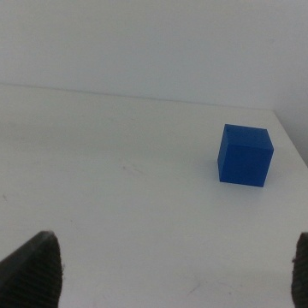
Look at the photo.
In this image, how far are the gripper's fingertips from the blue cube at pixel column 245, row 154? approx. 327 millimetres
